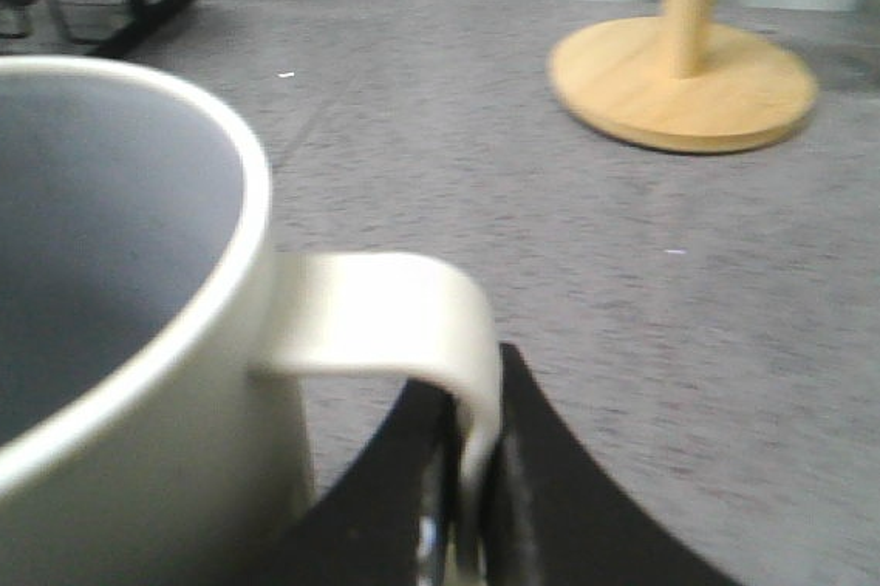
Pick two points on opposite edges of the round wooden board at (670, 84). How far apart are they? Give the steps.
Physical size ≈ 12.3 cm
Edges: (551, 71), (814, 101)
Apparent size = √((814 - 551)² + (101 - 71)²) = 265 px
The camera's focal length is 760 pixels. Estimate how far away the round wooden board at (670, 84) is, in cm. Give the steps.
Depth = focal length · physical size / apparent size = 760 · 12.3 / 265 = 35.3 cm
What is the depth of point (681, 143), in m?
0.335
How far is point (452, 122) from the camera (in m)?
0.370
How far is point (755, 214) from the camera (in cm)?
30.3
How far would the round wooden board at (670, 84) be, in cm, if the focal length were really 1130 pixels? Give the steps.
Depth = focal length · physical size / apparent size = 1130 · 12.3 / 265 = 52.4 cm
